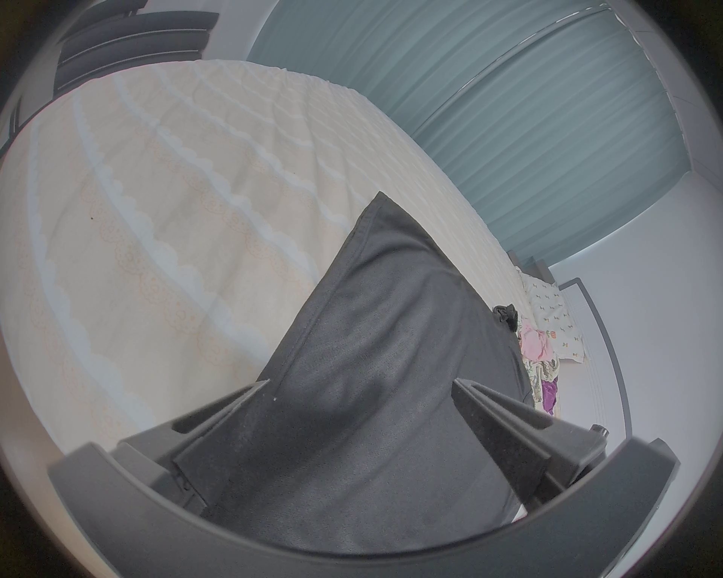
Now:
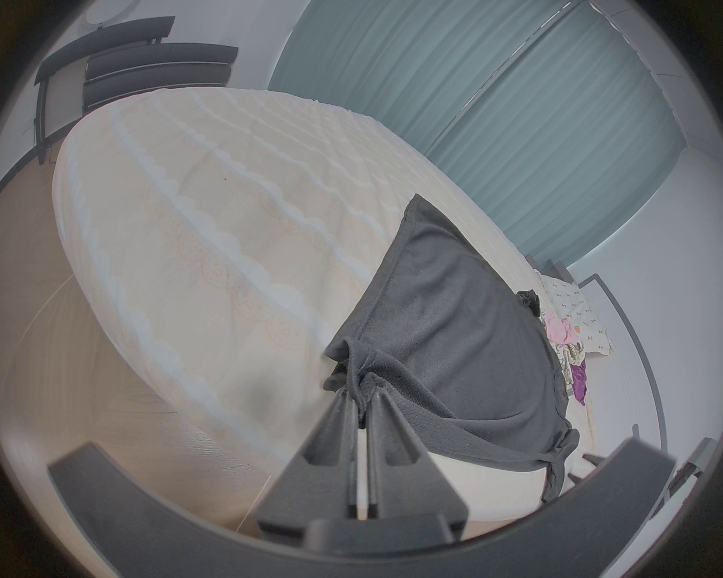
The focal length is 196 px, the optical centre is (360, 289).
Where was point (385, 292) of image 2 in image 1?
[283, 378]
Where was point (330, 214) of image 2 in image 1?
[225, 246]
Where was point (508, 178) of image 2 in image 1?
[499, 169]
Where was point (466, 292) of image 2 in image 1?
[423, 337]
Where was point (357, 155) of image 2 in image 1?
[308, 138]
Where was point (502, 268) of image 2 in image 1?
[481, 276]
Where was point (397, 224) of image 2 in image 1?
[338, 243]
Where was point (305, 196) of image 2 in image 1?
[193, 222]
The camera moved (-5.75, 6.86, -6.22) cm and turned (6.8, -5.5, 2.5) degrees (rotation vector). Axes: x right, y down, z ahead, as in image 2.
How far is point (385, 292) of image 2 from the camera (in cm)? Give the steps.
Same point in image 1: (283, 378)
Lens distortion: too large to triangulate
Depth by eye ≈ 17.1 cm
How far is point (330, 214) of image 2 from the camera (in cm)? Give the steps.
Same point in image 1: (225, 246)
Lens distortion: too large to triangulate
Depth by eye ≈ 20.1 cm
